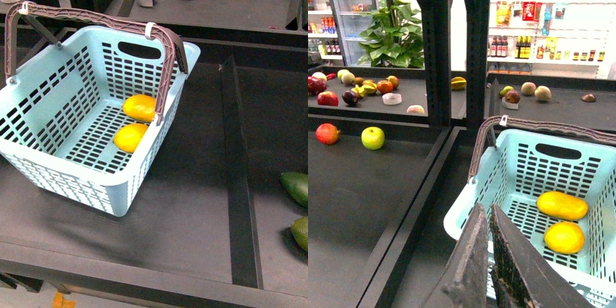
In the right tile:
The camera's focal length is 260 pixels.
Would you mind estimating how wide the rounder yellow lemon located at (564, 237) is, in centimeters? 8.6 centimeters
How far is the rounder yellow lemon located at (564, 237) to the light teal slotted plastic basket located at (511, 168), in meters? 0.219 meters
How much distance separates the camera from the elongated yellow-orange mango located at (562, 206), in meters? 0.616 meters
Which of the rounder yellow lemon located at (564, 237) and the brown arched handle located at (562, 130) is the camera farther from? the rounder yellow lemon
